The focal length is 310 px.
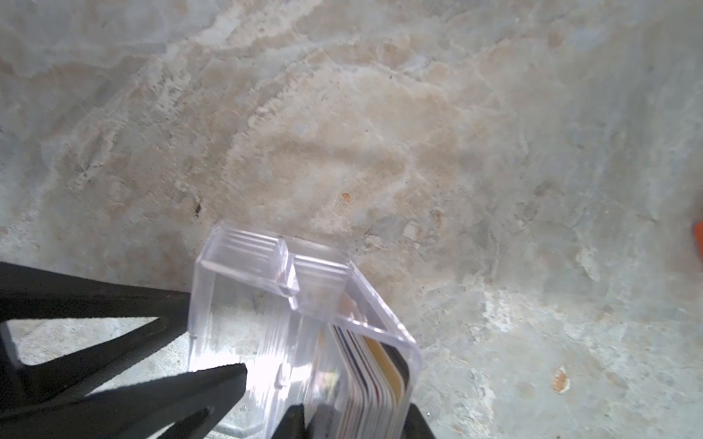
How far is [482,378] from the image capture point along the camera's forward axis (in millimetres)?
140

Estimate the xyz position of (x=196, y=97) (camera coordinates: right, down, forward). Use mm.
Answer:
(-65, -47, 136)

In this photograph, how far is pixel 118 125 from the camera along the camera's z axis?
14.0 cm

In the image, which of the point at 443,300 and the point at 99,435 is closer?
the point at 99,435

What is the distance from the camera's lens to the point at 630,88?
12.4 centimetres

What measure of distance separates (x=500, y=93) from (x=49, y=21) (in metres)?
0.186

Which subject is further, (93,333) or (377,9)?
(93,333)

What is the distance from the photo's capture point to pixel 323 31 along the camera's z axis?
130mm

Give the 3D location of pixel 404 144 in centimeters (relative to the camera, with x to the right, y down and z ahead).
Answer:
(2.2, -2.8, 13.2)

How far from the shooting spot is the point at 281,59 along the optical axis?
13.2 centimetres

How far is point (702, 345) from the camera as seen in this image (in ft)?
0.430

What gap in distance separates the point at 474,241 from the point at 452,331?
0.039 m

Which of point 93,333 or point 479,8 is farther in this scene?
point 93,333

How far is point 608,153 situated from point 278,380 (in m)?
0.169

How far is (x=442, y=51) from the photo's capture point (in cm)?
12.7

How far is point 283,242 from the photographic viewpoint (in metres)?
0.139

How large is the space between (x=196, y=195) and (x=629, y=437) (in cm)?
22.3
